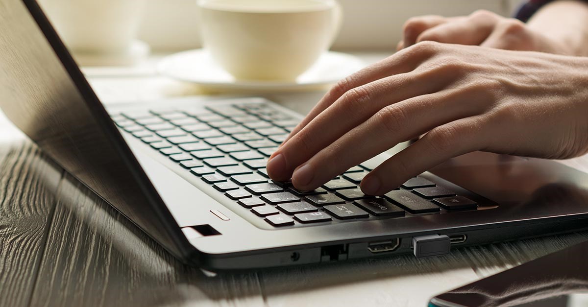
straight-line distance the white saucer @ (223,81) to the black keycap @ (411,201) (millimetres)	315
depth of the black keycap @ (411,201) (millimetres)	408
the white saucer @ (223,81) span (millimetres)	161
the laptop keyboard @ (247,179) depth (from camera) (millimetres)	432
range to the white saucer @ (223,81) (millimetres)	697
